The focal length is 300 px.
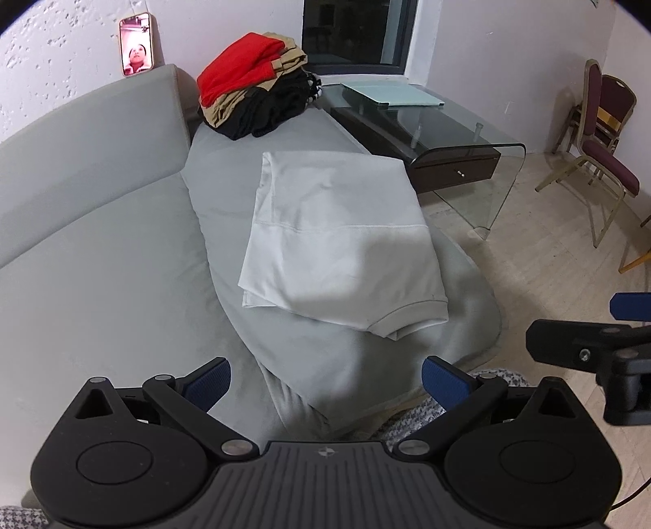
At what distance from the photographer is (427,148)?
575mm

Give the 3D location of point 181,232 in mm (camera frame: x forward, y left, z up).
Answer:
(452, 245, 90)

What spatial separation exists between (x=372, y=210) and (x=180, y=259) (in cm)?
28.8

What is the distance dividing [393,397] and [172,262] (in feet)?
1.172

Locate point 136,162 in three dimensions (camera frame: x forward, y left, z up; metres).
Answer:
(0.504, 0.408, 0.262)

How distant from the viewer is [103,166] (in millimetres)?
468

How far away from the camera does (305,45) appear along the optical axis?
0.684m

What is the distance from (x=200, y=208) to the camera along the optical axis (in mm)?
476

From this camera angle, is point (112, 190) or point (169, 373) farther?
point (112, 190)

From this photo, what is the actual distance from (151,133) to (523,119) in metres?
1.946

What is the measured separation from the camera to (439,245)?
1.099 ft

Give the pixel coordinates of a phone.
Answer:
[136, 43]

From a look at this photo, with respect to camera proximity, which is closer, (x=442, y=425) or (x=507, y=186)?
(x=442, y=425)

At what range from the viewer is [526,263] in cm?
94.0

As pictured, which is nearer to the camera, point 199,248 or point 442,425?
point 442,425

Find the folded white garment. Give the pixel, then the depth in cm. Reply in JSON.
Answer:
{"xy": [342, 244], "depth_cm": 32.2}

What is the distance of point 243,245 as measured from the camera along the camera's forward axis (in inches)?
15.46

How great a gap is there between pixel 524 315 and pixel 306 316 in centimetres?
80.7

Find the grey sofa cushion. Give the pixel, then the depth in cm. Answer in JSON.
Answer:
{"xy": [309, 362], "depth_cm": 29.6}

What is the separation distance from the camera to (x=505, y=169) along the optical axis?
76.7 cm
